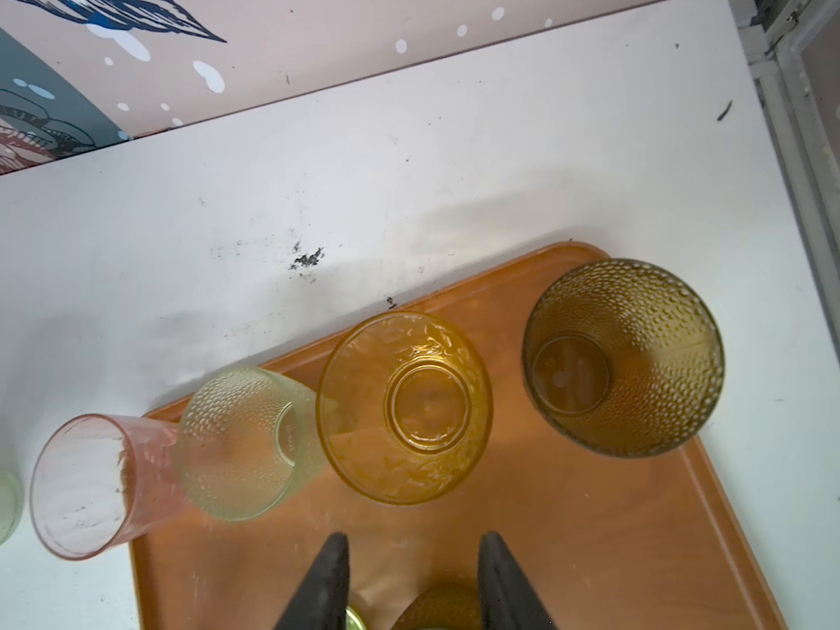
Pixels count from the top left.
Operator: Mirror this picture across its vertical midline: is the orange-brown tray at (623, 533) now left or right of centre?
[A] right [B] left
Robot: [B]
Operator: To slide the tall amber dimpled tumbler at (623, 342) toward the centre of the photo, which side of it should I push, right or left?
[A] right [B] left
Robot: [A]
